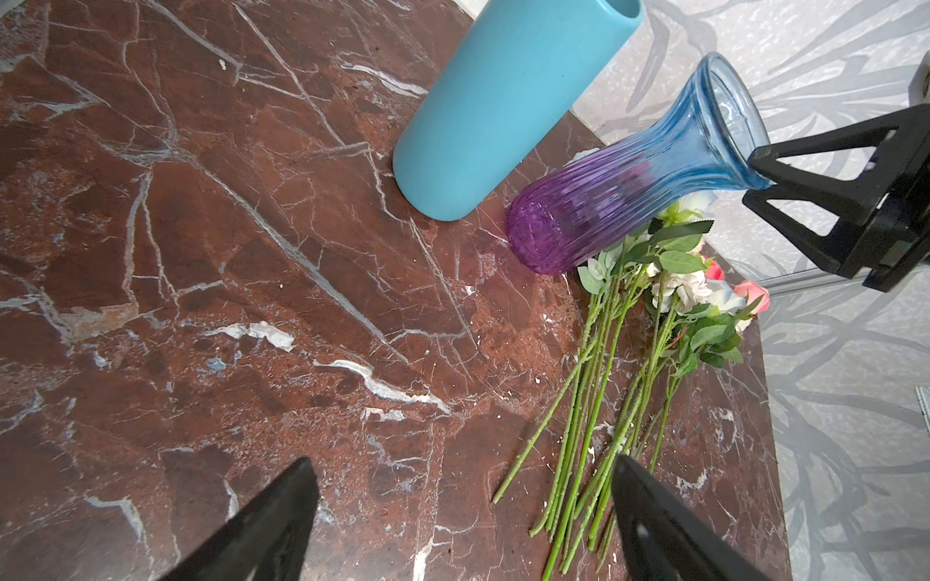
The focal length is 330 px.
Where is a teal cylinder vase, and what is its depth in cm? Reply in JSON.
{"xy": [534, 51], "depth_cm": 18.9}
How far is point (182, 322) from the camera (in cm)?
21.9
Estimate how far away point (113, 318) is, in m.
0.202
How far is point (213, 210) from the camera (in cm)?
24.3
